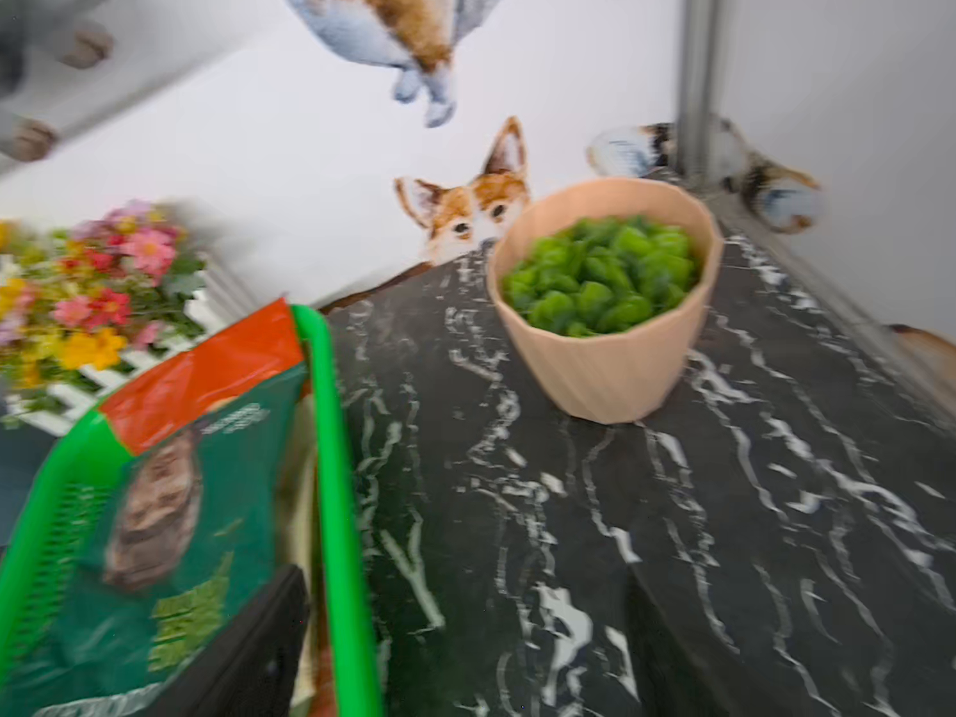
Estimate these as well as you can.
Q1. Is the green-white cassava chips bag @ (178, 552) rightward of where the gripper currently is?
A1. No

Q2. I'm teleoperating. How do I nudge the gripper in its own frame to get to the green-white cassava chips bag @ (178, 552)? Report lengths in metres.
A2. 0.191 metres to the left, then 0.158 metres down, then 0.131 metres forward

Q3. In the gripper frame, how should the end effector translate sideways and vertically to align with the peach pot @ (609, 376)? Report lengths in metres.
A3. 0.086 metres to the right, then 0.050 metres down

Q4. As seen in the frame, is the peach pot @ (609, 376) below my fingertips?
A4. No

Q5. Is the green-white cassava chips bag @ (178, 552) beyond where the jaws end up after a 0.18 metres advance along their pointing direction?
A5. No

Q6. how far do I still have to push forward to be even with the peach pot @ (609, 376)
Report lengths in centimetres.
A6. 16.4 centimetres

